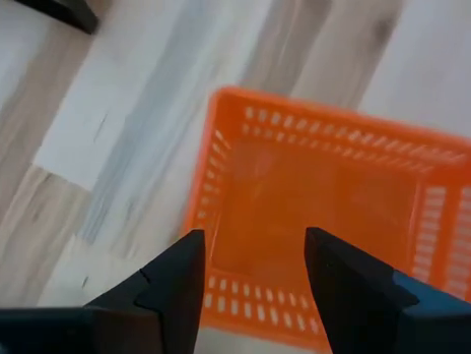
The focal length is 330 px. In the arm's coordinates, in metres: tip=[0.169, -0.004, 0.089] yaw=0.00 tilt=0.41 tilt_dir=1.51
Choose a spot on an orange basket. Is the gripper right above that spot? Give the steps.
Orange basket: at (405, 187)
Going straight down, the gripper lands at: (236, 226)
Offset right in the picture ≈ 0.111 m
Offset up in the picture ≈ 0.024 m
Picture right, in the arm's axes = (cos(yaw), sin(yaw)) = (cos(0.00), sin(0.00)) = (1.000, 0.000)
Picture up, in the arm's axes = (-sin(yaw), cos(yaw)) = (0.000, 1.000)
Move = offset right * picture right + offset up * picture up = 0.111 * (1.000, 0.000) + 0.024 * (0.000, 1.000) = (0.111, 0.024) m
Target = tip + move = (0.169, -0.004) + (0.111, 0.024) = (0.280, 0.020) m
Length of the move = sqrt(0.111^2 + 0.024^2) = 0.114 m
Lined up (within 0.02 m)? 0.114 >= 0.02, so no
